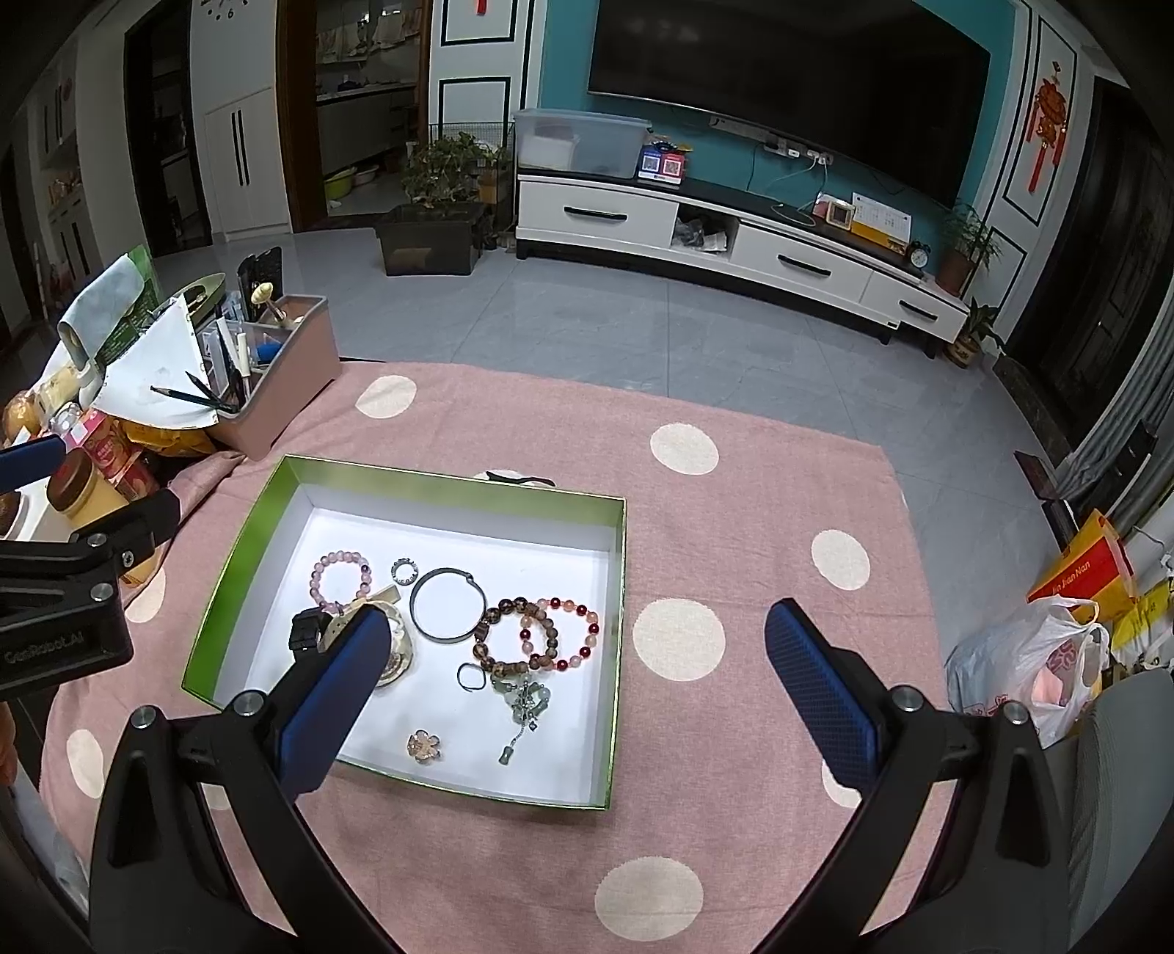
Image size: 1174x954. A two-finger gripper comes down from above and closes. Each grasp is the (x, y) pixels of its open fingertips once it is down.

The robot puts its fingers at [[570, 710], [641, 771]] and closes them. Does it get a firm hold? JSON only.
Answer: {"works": true}

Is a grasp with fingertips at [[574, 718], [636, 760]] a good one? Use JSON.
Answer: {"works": true}

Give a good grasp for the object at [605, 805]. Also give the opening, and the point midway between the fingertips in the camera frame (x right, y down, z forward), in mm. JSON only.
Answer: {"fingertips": [[577, 733], [630, 773]], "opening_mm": 40, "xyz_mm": [14, 161, 227]}

